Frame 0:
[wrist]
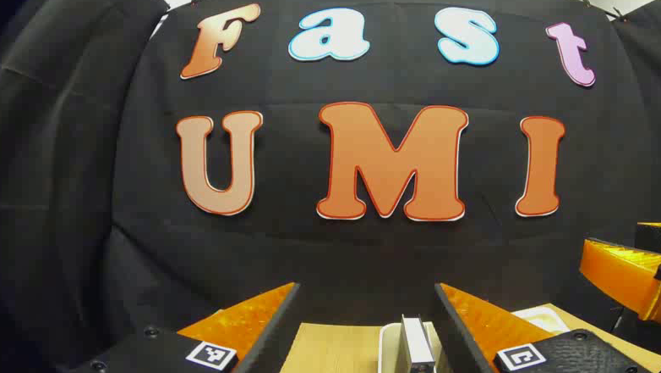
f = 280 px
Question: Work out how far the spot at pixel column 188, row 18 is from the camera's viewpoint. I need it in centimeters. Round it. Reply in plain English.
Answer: 72 cm or so.

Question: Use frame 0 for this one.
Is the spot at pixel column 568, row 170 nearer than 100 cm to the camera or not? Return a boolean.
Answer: True

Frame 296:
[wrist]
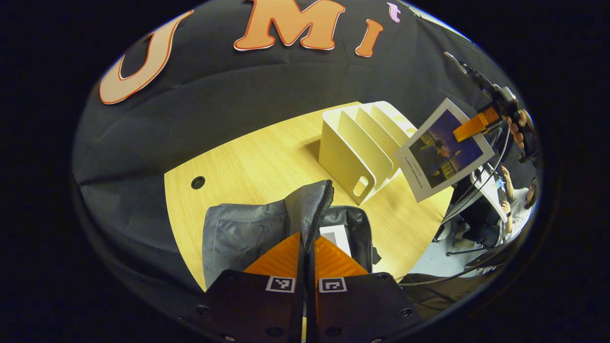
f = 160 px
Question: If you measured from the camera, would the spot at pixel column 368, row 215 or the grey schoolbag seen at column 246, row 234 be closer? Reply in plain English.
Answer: It looks like the grey schoolbag seen at column 246, row 234 is nearer.

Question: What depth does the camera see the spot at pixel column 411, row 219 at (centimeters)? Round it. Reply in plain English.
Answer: It's 39 cm away.

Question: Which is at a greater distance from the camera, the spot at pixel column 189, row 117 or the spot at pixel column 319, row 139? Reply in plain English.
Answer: The spot at pixel column 319, row 139 is further.

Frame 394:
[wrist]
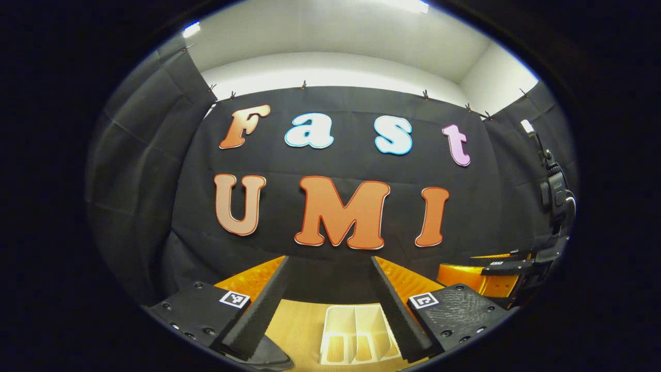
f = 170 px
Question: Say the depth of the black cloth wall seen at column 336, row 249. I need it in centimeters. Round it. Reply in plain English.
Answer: Roughly 66 cm from the viewpoint.

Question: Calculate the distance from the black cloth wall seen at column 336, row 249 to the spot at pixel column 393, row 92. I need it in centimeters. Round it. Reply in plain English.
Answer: Around 106 cm, point to point.

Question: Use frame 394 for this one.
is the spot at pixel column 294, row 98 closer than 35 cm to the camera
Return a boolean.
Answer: False

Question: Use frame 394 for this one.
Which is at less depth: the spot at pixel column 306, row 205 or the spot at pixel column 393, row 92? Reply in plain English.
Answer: It looks like the spot at pixel column 306, row 205 is nearer.

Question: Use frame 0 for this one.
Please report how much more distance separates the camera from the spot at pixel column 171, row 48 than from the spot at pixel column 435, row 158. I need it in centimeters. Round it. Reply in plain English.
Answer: That's about 11 cm.

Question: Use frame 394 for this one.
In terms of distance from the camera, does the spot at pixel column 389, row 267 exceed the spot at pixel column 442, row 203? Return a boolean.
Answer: False

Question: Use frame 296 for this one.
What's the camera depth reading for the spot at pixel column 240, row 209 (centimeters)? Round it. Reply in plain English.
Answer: It's roughly 37 cm from the lens.

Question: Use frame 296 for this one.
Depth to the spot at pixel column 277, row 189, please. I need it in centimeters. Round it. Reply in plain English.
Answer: I'd say 46 cm.

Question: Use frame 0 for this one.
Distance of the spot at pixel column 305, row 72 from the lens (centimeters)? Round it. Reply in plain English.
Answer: Maybe 67 cm.

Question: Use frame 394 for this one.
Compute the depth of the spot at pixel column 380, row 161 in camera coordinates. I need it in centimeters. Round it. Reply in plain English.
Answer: 71 cm.

